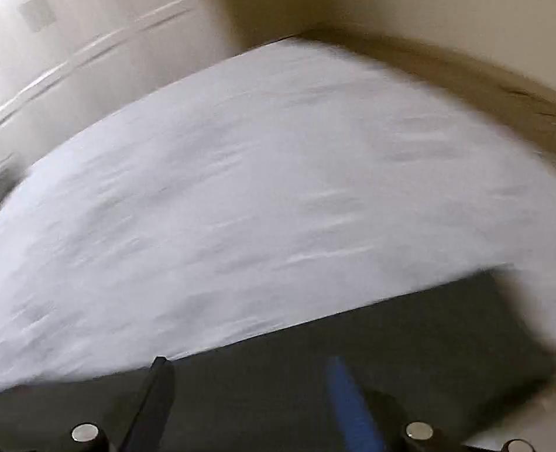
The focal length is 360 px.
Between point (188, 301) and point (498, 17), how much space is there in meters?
1.85

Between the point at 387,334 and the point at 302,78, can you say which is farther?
the point at 302,78

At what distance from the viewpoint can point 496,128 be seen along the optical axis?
412mm

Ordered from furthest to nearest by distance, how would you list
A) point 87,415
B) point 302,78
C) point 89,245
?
1. point 302,78
2. point 89,245
3. point 87,415

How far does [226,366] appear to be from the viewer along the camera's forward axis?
0.27 meters

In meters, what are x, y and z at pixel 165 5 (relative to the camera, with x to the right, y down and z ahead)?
(-0.586, -1.244, 1.664)

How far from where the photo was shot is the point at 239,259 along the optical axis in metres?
0.37

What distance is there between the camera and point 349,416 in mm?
93

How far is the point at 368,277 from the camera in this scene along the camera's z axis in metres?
0.30

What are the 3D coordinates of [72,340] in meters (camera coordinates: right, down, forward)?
(-0.239, 0.129, 0.356)

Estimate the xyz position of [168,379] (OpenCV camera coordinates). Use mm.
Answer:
(-35, 49, 104)

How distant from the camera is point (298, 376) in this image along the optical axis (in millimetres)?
242

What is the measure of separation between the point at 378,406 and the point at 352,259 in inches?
9.26

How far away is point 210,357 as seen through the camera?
281mm

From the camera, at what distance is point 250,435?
0.21 metres

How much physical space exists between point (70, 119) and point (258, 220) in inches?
80.02

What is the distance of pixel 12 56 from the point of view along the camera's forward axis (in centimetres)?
153.8

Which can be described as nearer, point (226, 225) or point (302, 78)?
point (226, 225)

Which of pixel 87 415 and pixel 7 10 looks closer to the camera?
pixel 87 415

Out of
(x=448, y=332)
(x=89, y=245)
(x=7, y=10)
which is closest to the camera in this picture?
(x=448, y=332)

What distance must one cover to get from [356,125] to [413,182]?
18.0cm

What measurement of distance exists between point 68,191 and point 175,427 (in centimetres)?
75.0

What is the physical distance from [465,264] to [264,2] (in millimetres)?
3965
